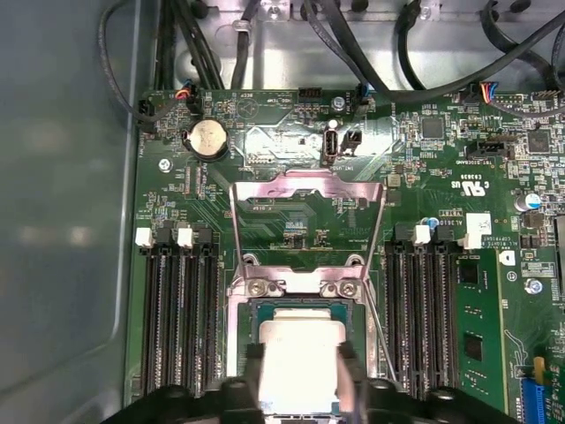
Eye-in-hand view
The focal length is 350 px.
- What's the camera depth reading for the spot at pixel [24, 346]? Answer in a sentence.
- Seen from the camera, the spot at pixel [24, 346] lies at a depth of 11.3 cm.
- Depth reading at the coin battery at [204, 138]? Answer in a sentence.
- The coin battery at [204, 138] is at a depth of 18.7 cm.
- Which object lies further away from the lens, the spot at pixel [136, 238] or the spot at pixel [160, 80]? Answer in a sentence.
- For the spot at pixel [136, 238] versus the spot at pixel [160, 80], the deeper object is the spot at pixel [160, 80].
- How far away from the viewer does the cpu cover at [305, 186] sit? Answer in a sentence.
- The cpu cover at [305, 186] has a depth from the camera of 18.5 cm.
- Not the pixel distance, the real one: how far is the cpu cover at [305, 186] from the coin battery at [204, 138]? Reply in plain English.
- Straight-line distance, the cpu cover at [305, 186] to the coin battery at [204, 138]: 6.0 cm.
- What distance separates the spot at pixel [531, 69] from the camera? Tell me briefly.
- The depth of the spot at pixel [531, 69] is 20.8 cm.
- Is the spot at pixel [459, 405] or the spot at pixel [435, 241] the nearer one? Answer in a sentence.
- In this photo, of the spot at pixel [459, 405] and the spot at pixel [435, 241], the one closer to the camera is the spot at pixel [459, 405].
- What distance is the spot at pixel [341, 237] from the camera at? Answer in a sentence.
- The photo places the spot at pixel [341, 237] at a depth of 18.5 cm.
